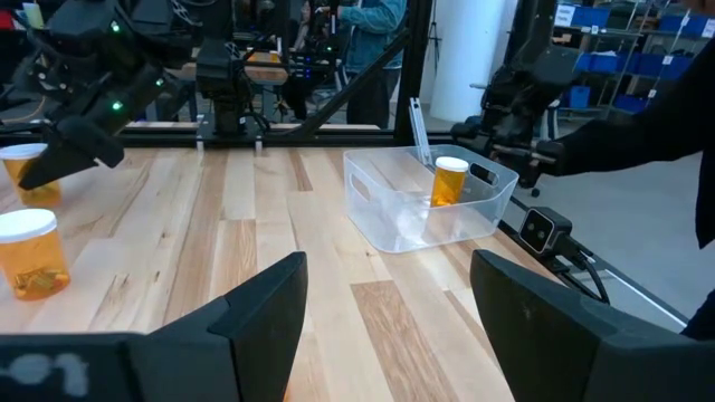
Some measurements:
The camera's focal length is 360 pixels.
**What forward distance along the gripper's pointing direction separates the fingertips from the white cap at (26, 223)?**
About 0.174 metres, forward only.

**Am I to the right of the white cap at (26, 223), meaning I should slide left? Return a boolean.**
True

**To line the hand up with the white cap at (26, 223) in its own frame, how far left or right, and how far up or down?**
The gripper should go 0.286 metres left and 0.060 metres down.

